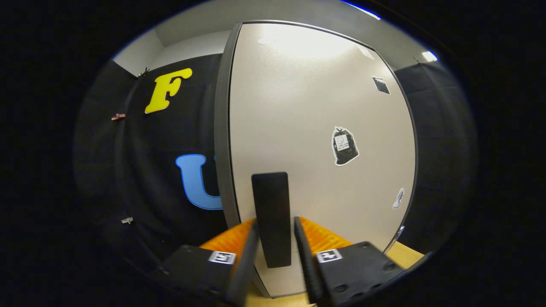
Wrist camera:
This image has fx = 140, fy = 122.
Camera distance of the shoe cabinet door @ column 315, row 140? Answer in centimetres. Don't use digits. Sixteen centimetres.
The spot at column 343, row 114 is how far from the camera? Answer in centimetres. Don't use digits. Seventeen centimetres.
Please determine how far apart the shoe cabinet door @ column 315, row 140 and the spot at column 186, row 90 are. Answer in centimetres. Don't use digits. Seventy-seven centimetres.
Find the distance between the spot at column 343, row 114 and the spot at column 190, row 208. Answer in centimetres. Don't use digits. Seventy centimetres.
Distance of the spot at column 365, row 96 relative to the spot at column 163, row 104? Answer in centimetres. Don't use digits. Eighty-six centimetres.
Quick one: the spot at column 186, row 90 nearer the lens than the spot at column 365, row 96? Write 1 for yes and 0 for no. 0
Ranking the spot at column 198, row 189 and the spot at column 298, row 114 by distance from the camera, which comes out farther? The spot at column 198, row 189.
Let me know the depth of the spot at column 190, row 208. Answer in centimetres. Don't use digits. Fifty-three centimetres.
